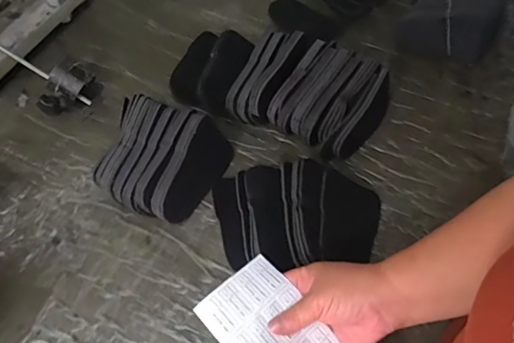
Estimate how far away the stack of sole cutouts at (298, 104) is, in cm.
64.9
